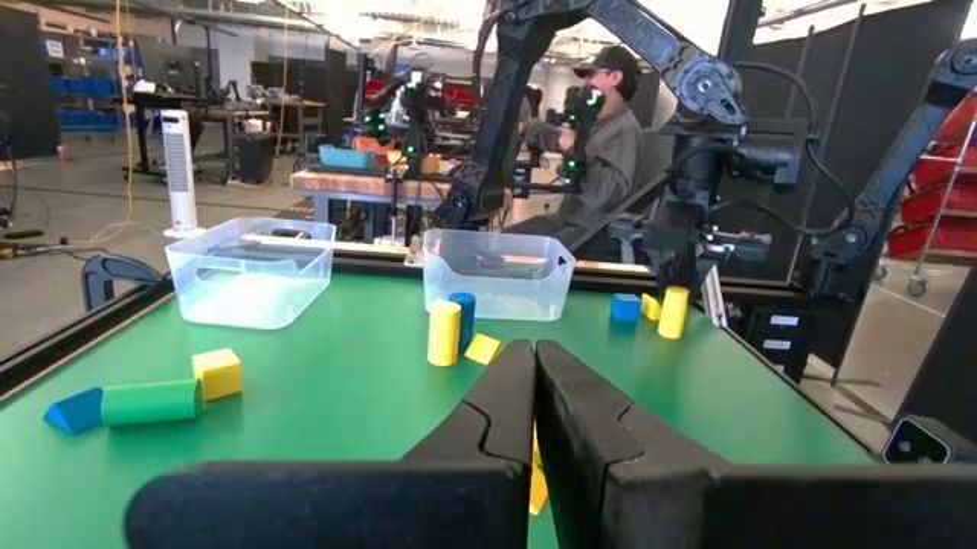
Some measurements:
(1) How much reach is still needed along the approach axis to get level with the green cylinder at [147, 403]?
a) 8.8 in
b) 18.4 in
Solution: a
(2) By how much, and which way, is the green cylinder at [147, 403] off to the side of the gripper?
a) right by 10.9 in
b) left by 10.9 in
Solution: b
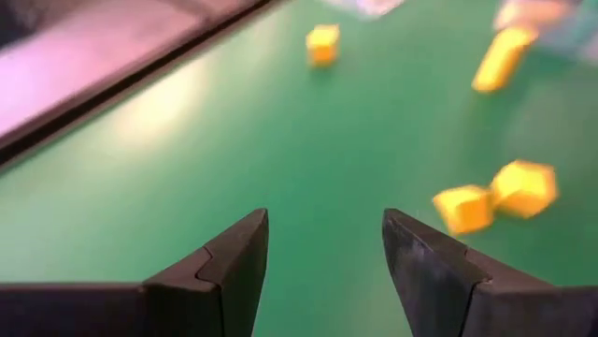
(3) How much reach is still needed along the approach axis to get level with the yellow block at [511, 42]?
a) 3.4 in
b) 2.0 in
c) 9.5 in
d) 5.7 in
Solution: c
(4) By how much, and which way, is the yellow cube at [462, 202] off to the side of the gripper?
a) left by 4.8 in
b) right by 4.8 in
Solution: b
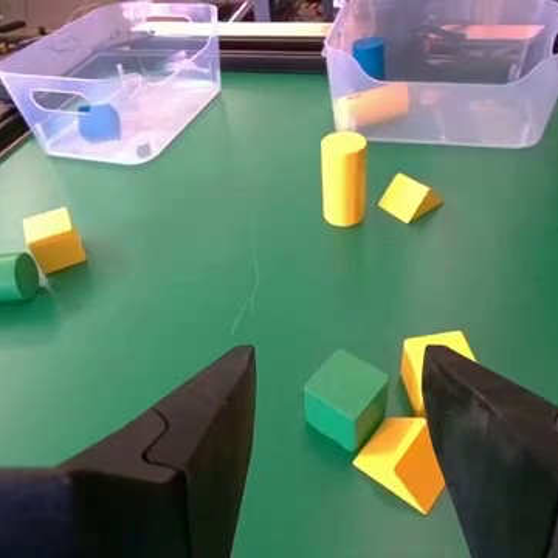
(5) How much reach is still needed along the approach axis to get level with the yellow cube at [53, 239]?
a) 9.2 in
b) 20.2 in
Solution: a
(6) By how much, and which way, is the yellow cube at [53, 239] off to the side of the gripper?
a) left by 7.0 in
b) right by 7.0 in
Solution: a
